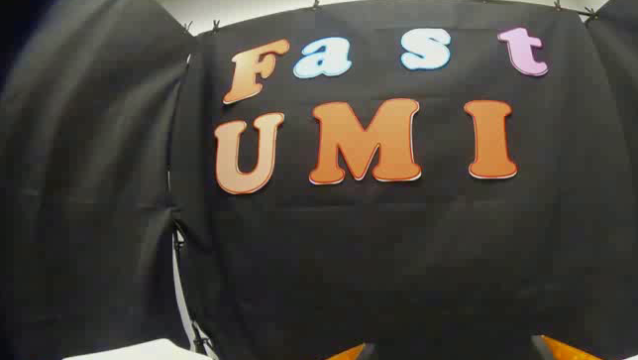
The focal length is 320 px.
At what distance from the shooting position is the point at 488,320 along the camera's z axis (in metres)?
0.899

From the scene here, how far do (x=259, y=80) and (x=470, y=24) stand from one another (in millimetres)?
961

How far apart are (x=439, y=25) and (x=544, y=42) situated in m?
0.470

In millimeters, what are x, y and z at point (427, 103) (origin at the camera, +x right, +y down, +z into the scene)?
(374, -327, 1114)

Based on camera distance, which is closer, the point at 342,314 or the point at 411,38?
the point at 342,314

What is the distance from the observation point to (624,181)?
0.773 metres

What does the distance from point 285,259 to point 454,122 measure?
840 millimetres

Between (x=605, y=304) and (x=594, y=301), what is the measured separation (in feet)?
0.163

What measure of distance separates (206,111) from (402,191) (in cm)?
103.6

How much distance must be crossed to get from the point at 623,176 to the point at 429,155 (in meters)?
0.742

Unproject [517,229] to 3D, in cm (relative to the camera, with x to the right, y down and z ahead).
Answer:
(65.0, 18.5, 91.6)

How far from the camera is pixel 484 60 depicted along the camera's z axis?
3.588 feet

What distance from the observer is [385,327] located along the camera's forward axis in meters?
1.025

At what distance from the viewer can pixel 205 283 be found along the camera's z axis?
1.374 metres

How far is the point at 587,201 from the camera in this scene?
0.832 metres

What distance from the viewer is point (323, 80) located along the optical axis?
128.8 cm

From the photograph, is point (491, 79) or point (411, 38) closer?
point (491, 79)

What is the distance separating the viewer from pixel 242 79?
4.750 ft

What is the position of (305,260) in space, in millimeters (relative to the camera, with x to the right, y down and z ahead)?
(-61, 327, 1163)

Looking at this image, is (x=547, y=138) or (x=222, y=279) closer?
(x=547, y=138)

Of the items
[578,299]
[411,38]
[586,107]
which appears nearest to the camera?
[578,299]

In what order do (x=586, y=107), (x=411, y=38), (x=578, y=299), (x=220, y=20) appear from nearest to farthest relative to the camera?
(x=578, y=299)
(x=586, y=107)
(x=411, y=38)
(x=220, y=20)

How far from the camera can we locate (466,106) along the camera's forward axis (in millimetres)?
1066
